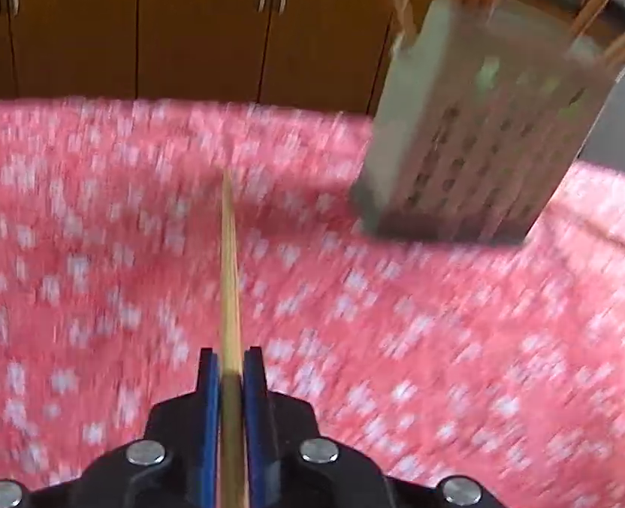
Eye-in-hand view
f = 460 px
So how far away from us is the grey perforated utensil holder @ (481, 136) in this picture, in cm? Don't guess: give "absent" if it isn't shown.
Somewhere near 23.4cm.

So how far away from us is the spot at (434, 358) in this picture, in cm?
I'd estimate 21.8cm.

